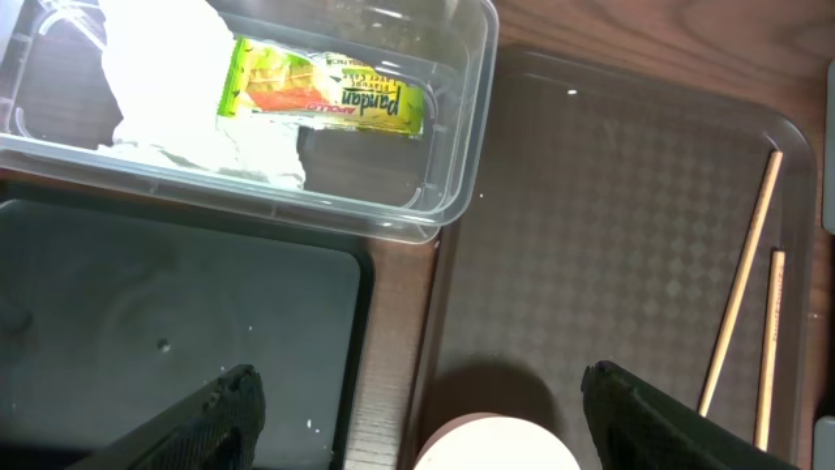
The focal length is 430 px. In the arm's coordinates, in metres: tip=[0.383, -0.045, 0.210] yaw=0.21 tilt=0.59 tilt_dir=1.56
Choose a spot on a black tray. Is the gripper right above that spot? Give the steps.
Black tray: at (277, 317)
Going straight down, the gripper lands at: (376, 316)
Error right in the image ≈ -0.071 m
Error up in the image ≈ -0.001 m
Image right, in the arm's axes = (cos(yaw), sin(yaw)) = (cos(0.21), sin(0.21)) = (0.978, 0.208)
Image up, in the arm's axes = (-sin(yaw), cos(yaw)) = (-0.208, 0.978)
Move = error right × image right + error up × image up = -0.071 × (0.978, 0.208) + (-0.001) × (-0.208, 0.978) = (-0.069, -0.016) m
Goal = tip + move = (0.383, -0.045) + (-0.069, -0.016) = (0.314, -0.061) m
Length of the move = √((-0.069)² + (-0.016)²) = 0.071 m
Lined up (within 0.02 m)? 0.071 ≥ 0.02, so no
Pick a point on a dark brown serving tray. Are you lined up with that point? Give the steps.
Dark brown serving tray: at (592, 243)
Going straight down, the gripper lands at: (376, 316)
Error right in the image ≈ 0.168 m
Error up in the image ≈ 0.056 m
Image right, in the arm's axes = (cos(yaw), sin(yaw)) = (cos(0.21), sin(0.21)) = (0.978, 0.208)
Image up, in the arm's axes = (-sin(yaw), cos(yaw)) = (-0.208, 0.978)
Move = error right × image right + error up × image up = 0.168 × (0.978, 0.208) + 0.056 × (-0.208, 0.978) = (0.153, 0.090) m
Goal = tip + move = (0.383, -0.045) + (0.153, 0.090) = (0.536, 0.045) m
Length of the move = √(0.153² + 0.090²) = 0.178 m
Lined up (within 0.02 m)? 0.178 ≥ 0.02, so no
